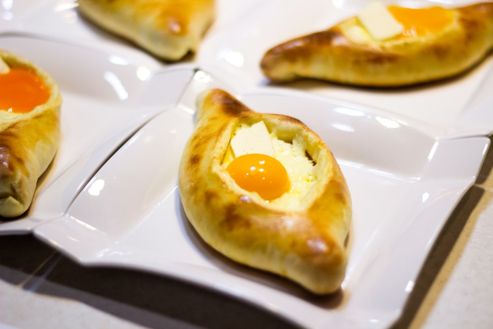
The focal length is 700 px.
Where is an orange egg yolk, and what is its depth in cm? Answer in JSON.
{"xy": [422, 19], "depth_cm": 53.4}
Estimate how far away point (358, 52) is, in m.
0.516
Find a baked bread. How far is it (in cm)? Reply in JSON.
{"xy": [257, 219], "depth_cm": 37.6}
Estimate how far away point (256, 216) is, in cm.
37.7
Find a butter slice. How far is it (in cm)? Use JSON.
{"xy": [252, 140], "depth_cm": 42.1}
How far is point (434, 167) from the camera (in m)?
0.435
